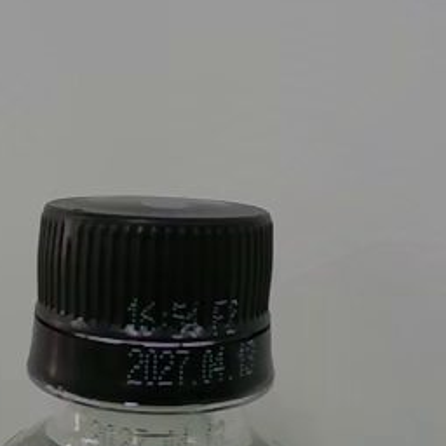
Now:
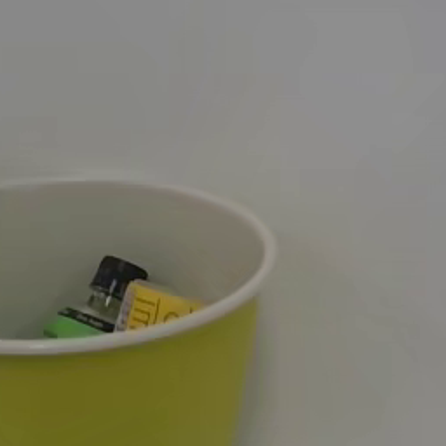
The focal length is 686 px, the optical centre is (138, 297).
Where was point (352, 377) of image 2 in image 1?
out of view
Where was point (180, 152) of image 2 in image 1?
out of view
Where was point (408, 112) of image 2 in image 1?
out of view
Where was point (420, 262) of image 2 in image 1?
out of view
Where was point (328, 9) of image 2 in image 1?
out of view
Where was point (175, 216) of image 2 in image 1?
out of view
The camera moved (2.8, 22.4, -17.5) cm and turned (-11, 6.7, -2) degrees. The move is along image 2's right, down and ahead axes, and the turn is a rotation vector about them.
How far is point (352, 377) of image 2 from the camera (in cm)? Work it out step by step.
In image 1: out of view, so can't triangulate
Estimated depth ≈ 44.7 cm
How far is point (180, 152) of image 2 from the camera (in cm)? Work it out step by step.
In image 1: out of view, so can't triangulate
Estimated depth ≈ 39.6 cm
